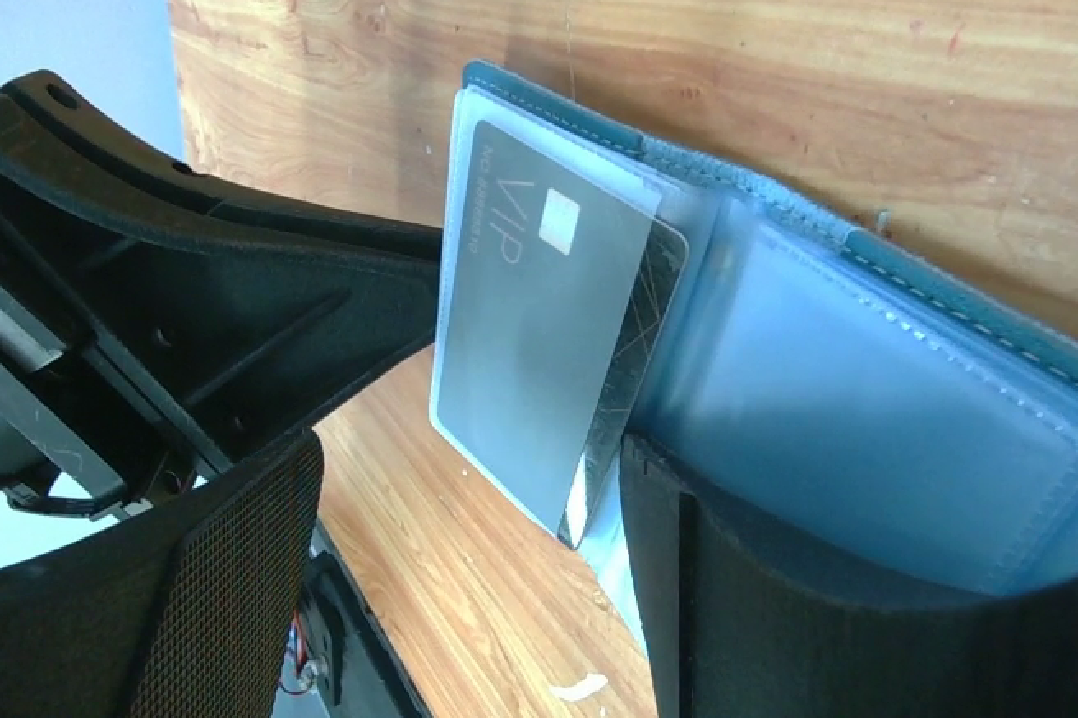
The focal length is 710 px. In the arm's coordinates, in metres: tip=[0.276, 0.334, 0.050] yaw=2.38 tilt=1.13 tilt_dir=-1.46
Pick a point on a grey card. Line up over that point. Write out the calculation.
Grey card: at (533, 327)
Going straight down, the gripper lands at: (530, 435)
Gap right in the picture ~ 0.003 m
Gap up in the picture ~ 0.025 m
Picture right, in the arm's axes = (cos(yaw), sin(yaw)) = (cos(2.38), sin(2.38)) = (-0.724, 0.690)
Picture up, in the arm's axes = (-sin(yaw), cos(yaw)) = (-0.690, -0.724)
Move = gap right * picture right + gap up * picture up = 0.003 * (-0.724, 0.690) + 0.025 * (-0.690, -0.724) = (-0.019, -0.016) m
Goal = tip + move = (0.276, 0.334) + (-0.019, -0.016) = (0.257, 0.318) m
Length of the move = sqrt((-0.019)**2 + (-0.016)**2) = 0.025 m
Already lined up (within 0.02 m)? 0.025 >= 0.02, so no
